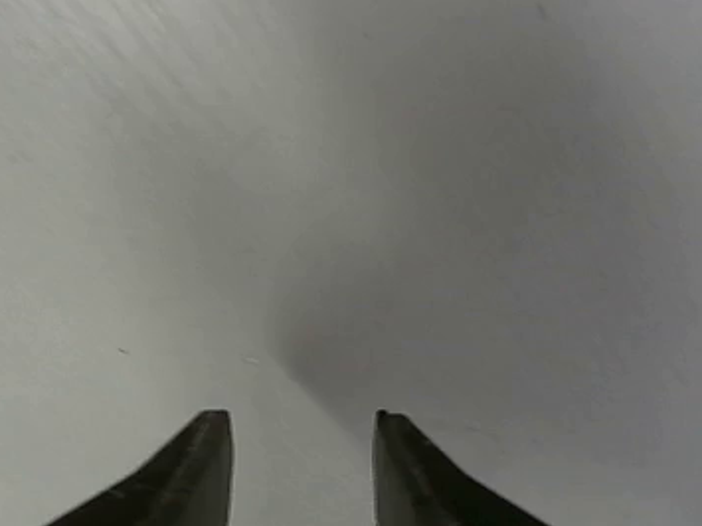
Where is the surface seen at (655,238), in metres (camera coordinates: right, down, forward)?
(0.058, -0.004, 0.153)

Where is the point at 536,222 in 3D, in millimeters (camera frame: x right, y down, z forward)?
(35, -7, 152)

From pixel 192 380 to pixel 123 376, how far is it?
1.6cm

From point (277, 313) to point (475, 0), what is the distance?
0.235 feet

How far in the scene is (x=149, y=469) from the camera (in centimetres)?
10.7

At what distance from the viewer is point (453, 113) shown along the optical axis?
0.142 m

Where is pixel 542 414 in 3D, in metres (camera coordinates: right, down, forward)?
(0.043, 0.034, 0.175)

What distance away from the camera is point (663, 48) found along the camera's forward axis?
0.136m

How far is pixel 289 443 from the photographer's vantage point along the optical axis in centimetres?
18.2

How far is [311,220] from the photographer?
15.3 centimetres

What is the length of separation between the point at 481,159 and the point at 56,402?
111 mm

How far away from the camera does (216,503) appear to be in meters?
0.132

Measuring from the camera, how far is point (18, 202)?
15.3 cm

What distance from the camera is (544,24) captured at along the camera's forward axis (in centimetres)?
13.5

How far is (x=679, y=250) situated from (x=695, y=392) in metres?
0.036

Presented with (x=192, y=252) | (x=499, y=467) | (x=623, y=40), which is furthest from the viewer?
(x=499, y=467)

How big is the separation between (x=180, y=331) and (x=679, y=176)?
10.3cm

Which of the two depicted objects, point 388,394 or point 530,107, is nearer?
point 530,107

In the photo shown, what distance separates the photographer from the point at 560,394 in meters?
0.172

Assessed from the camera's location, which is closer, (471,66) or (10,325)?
(471,66)

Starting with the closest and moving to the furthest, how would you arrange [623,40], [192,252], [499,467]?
[623,40]
[192,252]
[499,467]

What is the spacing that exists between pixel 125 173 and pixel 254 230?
2.7 cm

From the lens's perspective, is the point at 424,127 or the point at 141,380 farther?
the point at 141,380
